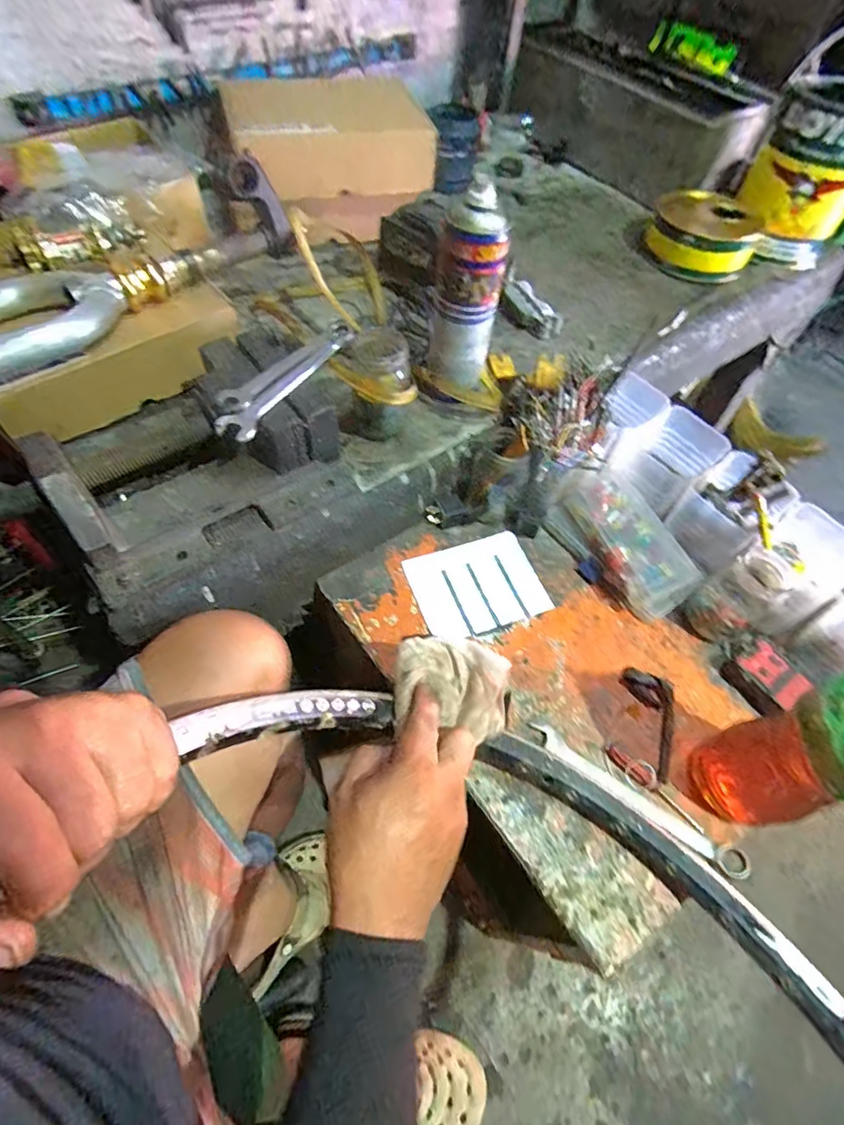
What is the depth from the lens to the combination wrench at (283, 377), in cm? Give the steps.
Edges: (225, 439), (339, 325)
Real span across the line of sight ≈ 15.1 cm
Apparent span = √((339 − 225)² + (439 − 325)²) = 161 px
Focal length ≈ 520 px
Depth = focal length × real span / apparent span = 520 × 15.1 / 161 = 48.8 cm
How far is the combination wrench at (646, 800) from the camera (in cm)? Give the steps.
Edges: (532, 722), (750, 874)
Real span across the line of sight ≈ 23.9 cm
Apparent span = √((750 − 532)² + (874 − 722)²) = 266 px
Depth = focal length × real span / apparent span = 520 × 23.9 / 266 = 46.7 cm
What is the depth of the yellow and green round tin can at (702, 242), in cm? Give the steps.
Edges: (652, 212), (751, 259)
Real span across the line of sight ≈ 17.9 cm
Apparent span = √((751 − 652)² + (259 − 212)²) = 110 px
Depth = focal length × real span / apparent span = 520 × 17.9 / 110 = 84.6 cm
